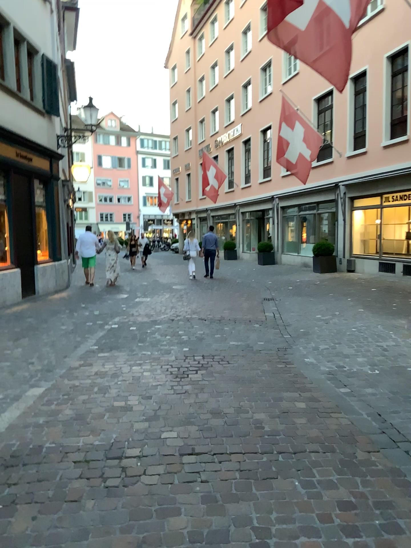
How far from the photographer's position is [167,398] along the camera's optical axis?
3842 millimetres

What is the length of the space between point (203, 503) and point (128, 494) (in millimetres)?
406

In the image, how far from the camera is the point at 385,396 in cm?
385

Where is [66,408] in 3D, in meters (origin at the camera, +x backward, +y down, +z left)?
(-3.65, 1.13, 1.10)

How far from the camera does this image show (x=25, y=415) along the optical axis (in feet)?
11.7

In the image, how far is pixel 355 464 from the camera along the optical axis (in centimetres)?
270

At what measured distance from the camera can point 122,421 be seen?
3375mm

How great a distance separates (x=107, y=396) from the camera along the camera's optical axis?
391 cm

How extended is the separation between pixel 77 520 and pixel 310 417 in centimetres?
185

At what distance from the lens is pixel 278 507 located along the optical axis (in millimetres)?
2264

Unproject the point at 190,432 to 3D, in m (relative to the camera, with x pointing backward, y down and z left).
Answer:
(-3.16, 1.14, 0.10)

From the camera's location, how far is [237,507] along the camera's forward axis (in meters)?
2.26

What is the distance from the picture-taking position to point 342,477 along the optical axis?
2551 millimetres

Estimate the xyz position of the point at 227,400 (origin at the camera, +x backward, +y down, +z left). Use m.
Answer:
(-3.78, 1.09, -0.18)
